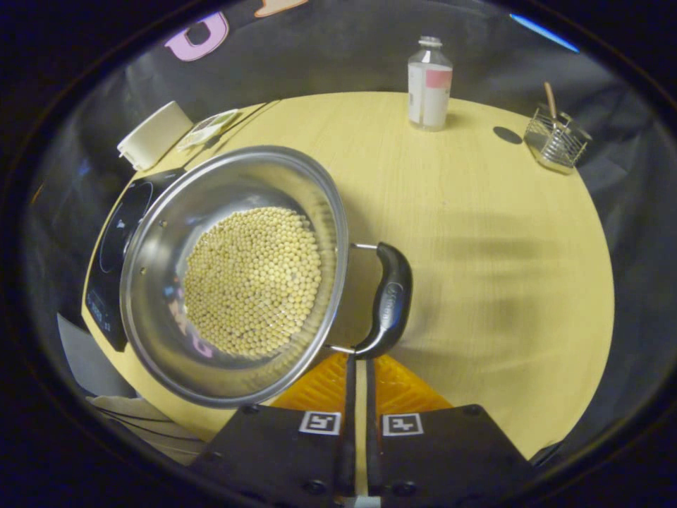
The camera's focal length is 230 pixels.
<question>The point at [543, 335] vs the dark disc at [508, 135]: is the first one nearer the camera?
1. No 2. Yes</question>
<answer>2</answer>
